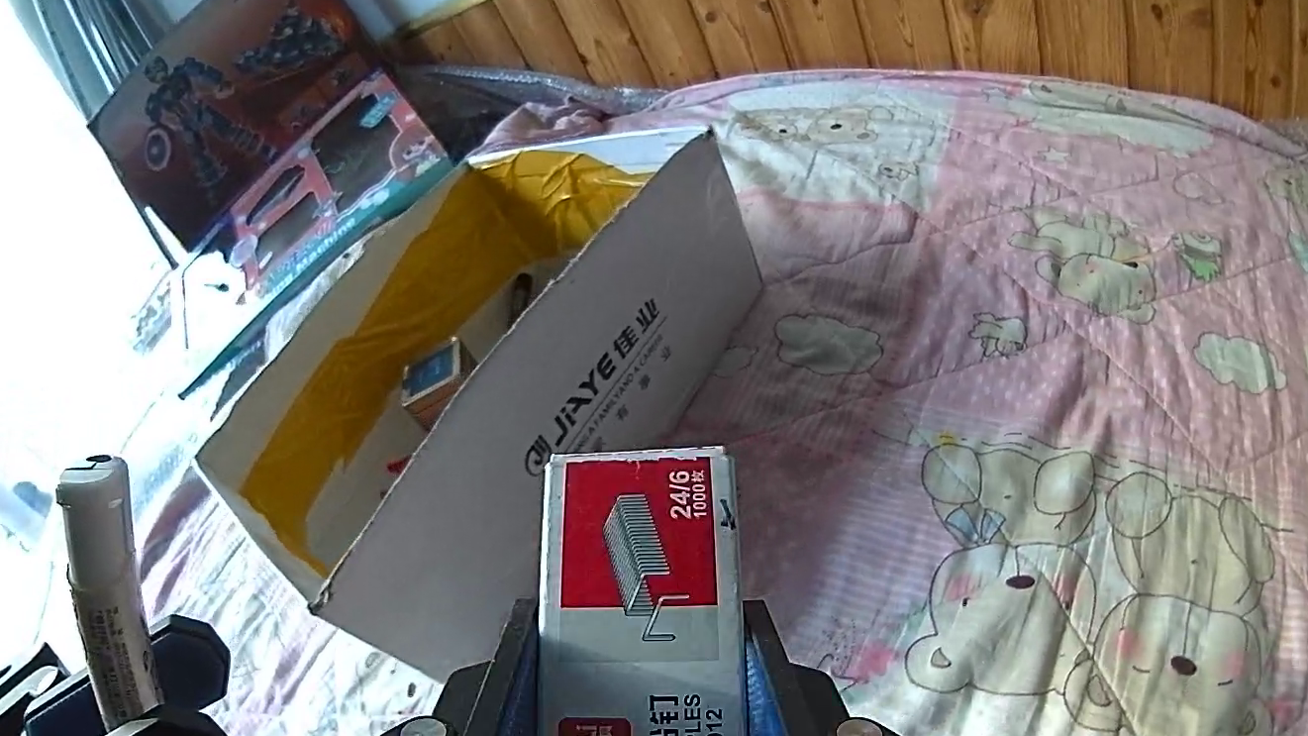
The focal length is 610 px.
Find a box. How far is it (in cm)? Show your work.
Pixel: (639, 596)
Edges: (541, 636), (742, 631)
Apparent span = √((742 − 541)² + (636 − 631)²) = 201 px
Real span ≈ 3.6 cm
Depth = focal length × real span / apparent span = 610 × 3.6 / 201 = 10.9 cm
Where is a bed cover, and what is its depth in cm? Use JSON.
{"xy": [1073, 390], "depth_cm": 25.1}
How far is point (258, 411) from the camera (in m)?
0.353
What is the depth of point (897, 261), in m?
0.353
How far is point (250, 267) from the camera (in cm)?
70.1
